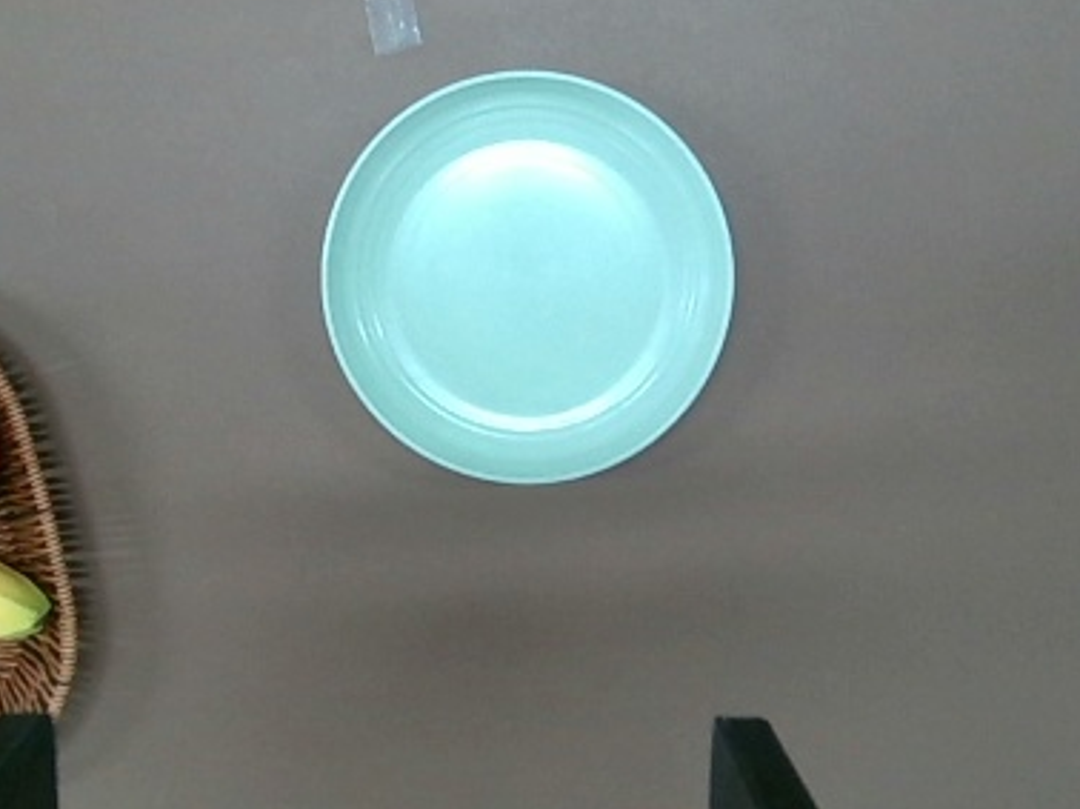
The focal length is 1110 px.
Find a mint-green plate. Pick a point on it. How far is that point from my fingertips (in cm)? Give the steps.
Where the fingertips would meet: pixel (388, 740), depth ≈ 16.4 cm
Mint-green plate: pixel (527, 252), depth ≈ 54.7 cm
Ahead = object depth − fingertip depth = 54.7 − 16.4 = 38.3 cm
Right of the fingertips ≈ 4.5 cm
Down from the fingertips ≈ -9.6 cm
Total distance = √(ahead² + right² + down²) = √(38.3² + 4.5² + (-9.6)²) = 39.7 cm
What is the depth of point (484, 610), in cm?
57.0
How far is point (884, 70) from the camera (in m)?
0.529
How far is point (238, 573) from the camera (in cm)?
57.9
